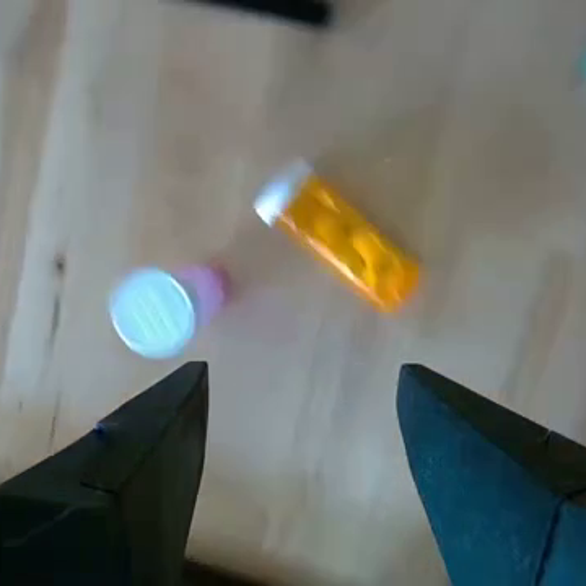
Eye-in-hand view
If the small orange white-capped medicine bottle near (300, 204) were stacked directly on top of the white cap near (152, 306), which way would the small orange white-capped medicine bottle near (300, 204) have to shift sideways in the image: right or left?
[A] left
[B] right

[A] left

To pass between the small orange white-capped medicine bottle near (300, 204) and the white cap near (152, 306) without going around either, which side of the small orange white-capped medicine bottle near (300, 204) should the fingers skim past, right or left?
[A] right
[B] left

[B] left

